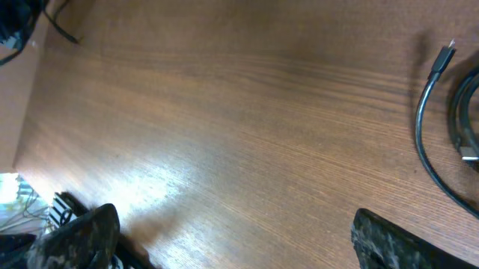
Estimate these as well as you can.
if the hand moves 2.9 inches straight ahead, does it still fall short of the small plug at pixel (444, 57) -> yes
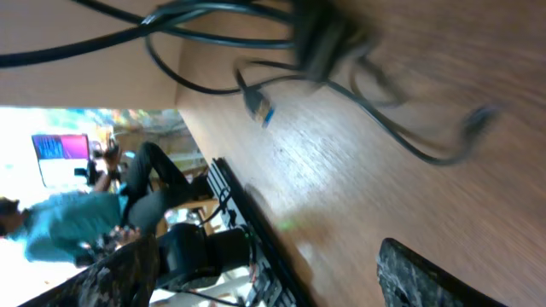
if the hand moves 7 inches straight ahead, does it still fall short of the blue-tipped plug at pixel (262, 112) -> yes
